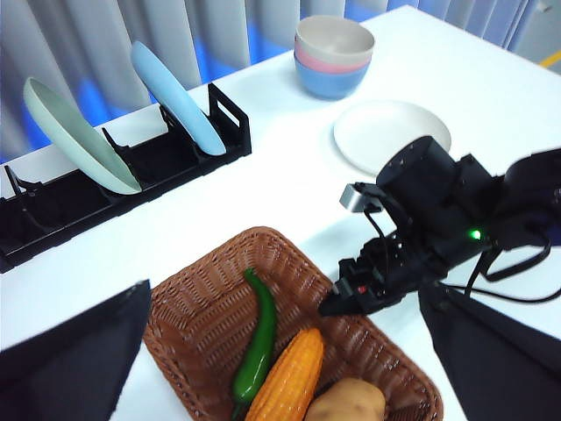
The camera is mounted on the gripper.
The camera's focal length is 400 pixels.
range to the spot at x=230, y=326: 48.3 centimeters
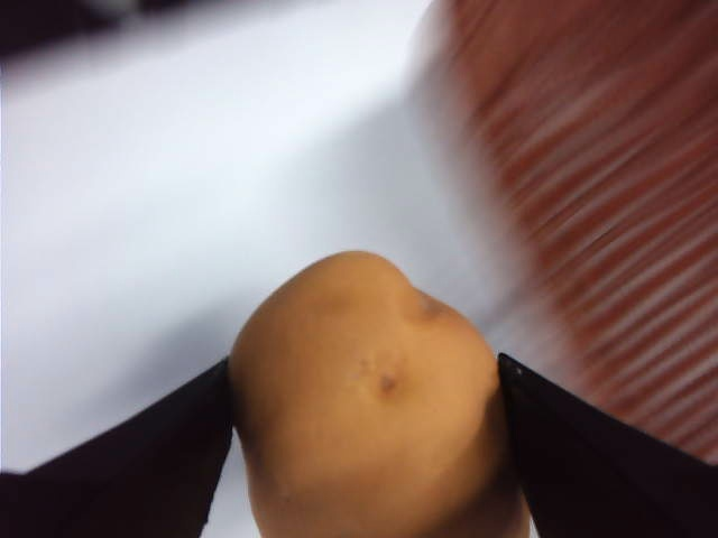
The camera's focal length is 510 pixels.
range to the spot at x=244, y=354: 12.6 centimeters
